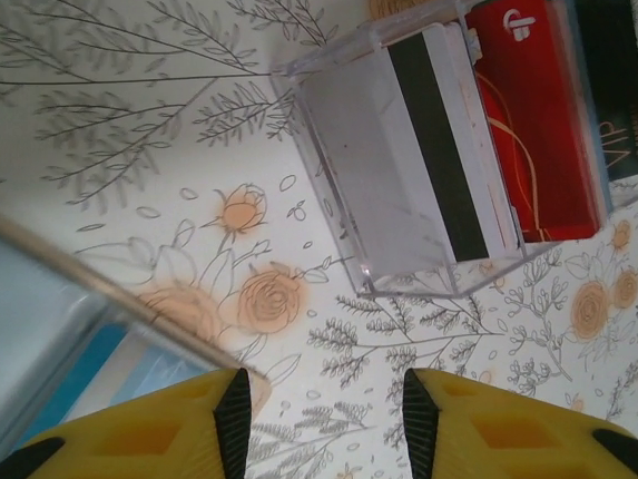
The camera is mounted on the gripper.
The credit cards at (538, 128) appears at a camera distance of 6 in.
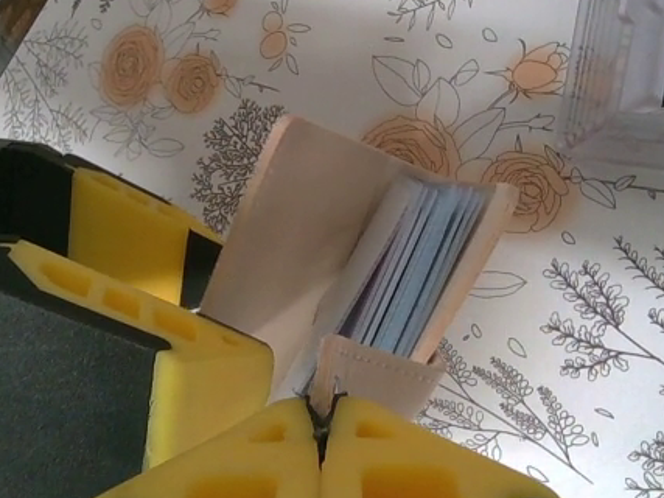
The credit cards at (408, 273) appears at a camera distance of 6 in.
